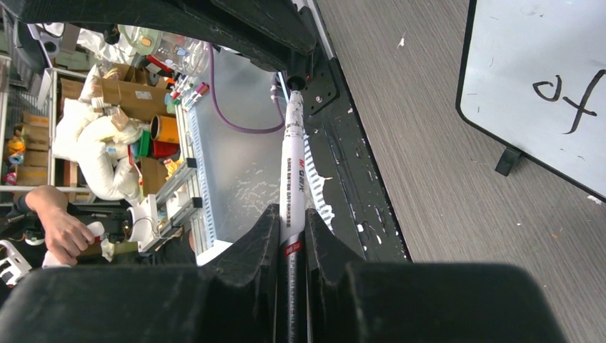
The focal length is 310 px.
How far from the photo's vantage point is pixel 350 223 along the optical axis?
0.464 m

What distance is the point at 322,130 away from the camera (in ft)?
1.689

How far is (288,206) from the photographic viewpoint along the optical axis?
12.0 centimetres

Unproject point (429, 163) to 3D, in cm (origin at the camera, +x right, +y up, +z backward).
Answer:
(16.3, 1.5, -38.7)

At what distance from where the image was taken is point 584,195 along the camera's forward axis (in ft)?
0.917

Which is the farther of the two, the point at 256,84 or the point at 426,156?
the point at 256,84

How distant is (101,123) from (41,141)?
1.072 metres

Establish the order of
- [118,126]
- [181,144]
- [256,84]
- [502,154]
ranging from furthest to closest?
[118,126] → [181,144] → [256,84] → [502,154]

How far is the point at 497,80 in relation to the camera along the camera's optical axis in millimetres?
270

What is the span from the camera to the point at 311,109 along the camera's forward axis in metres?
0.531

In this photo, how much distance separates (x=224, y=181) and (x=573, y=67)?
0.651m

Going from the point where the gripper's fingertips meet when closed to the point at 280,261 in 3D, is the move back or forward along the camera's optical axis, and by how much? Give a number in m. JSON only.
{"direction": "back", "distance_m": 0.041}

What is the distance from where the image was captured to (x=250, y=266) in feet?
0.255

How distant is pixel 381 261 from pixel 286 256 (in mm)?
351

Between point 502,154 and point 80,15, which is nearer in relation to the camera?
point 80,15

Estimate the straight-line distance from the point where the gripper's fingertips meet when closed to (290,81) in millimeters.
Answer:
66

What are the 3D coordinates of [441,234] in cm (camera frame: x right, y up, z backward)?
(17.2, -7.1, -37.0)

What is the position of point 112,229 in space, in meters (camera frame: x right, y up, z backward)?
(-0.567, -0.165, -0.931)

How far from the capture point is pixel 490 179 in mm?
335

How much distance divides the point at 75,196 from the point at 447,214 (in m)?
3.725

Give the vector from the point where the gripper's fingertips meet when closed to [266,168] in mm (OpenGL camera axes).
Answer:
(-63, 31, -473)

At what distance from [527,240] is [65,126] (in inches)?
151.36

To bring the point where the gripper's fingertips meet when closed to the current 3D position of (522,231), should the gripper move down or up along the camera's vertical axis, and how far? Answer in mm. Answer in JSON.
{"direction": "down", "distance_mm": 39}

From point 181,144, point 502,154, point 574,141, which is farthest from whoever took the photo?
point 181,144

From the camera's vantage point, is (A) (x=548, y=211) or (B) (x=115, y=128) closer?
(A) (x=548, y=211)

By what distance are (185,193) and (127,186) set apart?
8.006 ft

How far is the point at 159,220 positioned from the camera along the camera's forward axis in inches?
39.53
